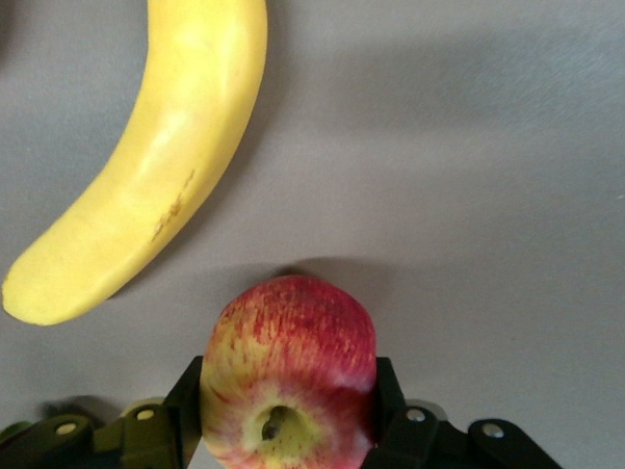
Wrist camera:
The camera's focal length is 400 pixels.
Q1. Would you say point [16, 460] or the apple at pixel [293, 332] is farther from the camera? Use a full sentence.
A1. Of point [16, 460] and the apple at pixel [293, 332], the one sitting further away is the apple at pixel [293, 332].

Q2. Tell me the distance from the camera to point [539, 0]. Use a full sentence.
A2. The picture puts point [539, 0] at a depth of 14.4 cm.

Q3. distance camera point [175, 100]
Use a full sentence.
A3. Point [175, 100] has a depth from the camera of 13.0 cm.

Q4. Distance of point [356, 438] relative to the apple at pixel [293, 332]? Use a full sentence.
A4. A string stretched from the apple at pixel [293, 332] to point [356, 438] would measure 3.9 cm.

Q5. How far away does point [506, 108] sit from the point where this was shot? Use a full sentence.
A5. The picture puts point [506, 108] at a depth of 15.6 cm.

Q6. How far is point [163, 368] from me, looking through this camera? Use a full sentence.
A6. The z-distance from the camera to point [163, 368] is 20.8 cm.

